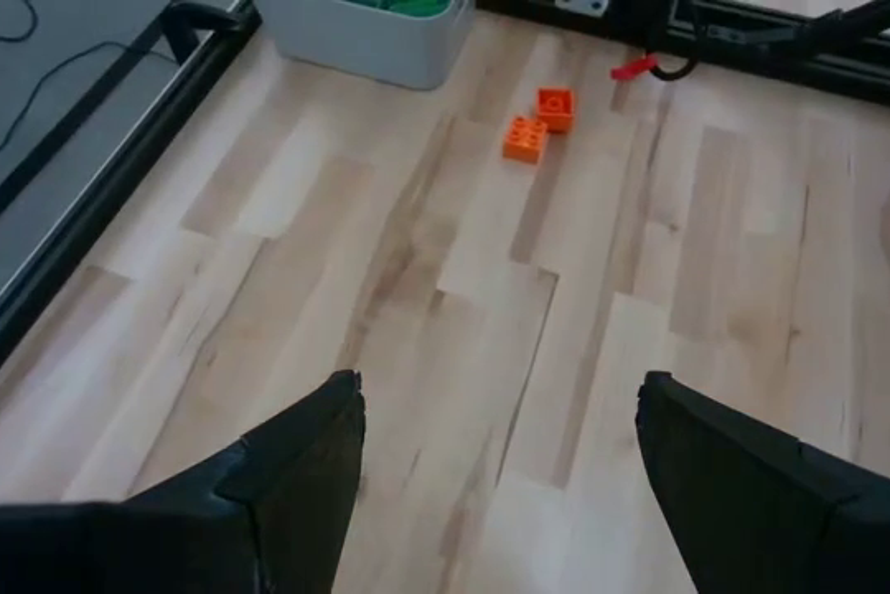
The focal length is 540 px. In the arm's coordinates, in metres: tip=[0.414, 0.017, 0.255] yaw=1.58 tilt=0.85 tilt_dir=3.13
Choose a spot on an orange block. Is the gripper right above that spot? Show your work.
Orange block: pixel (554, 98)
Spot straight below the gripper: (460, 530)
Gap right in the picture: about 0.082 m
Gap up in the picture: about 0.347 m
Picture right, in the arm's axes = (cos(yaw), sin(yaw)) = (cos(1.58), sin(1.58)) = (-0.009, 1.000)
Picture up, in the arm's axes = (-sin(yaw), cos(yaw)) = (-1.000, -0.009)
Move = gap right * picture right + gap up * picture up = 0.082 * (-0.009, 1.000) + 0.347 * (-1.000, -0.009) = (-0.348, 0.079) m
New position = tip + move = (0.414, 0.017) + (-0.348, 0.079) = (0.066, 0.096) m
Length of the move = sqrt((-0.348)^2 + 0.079^2) = 0.357 m
Lined up (within 0.02 m)? 0.357 >= 0.02, so no
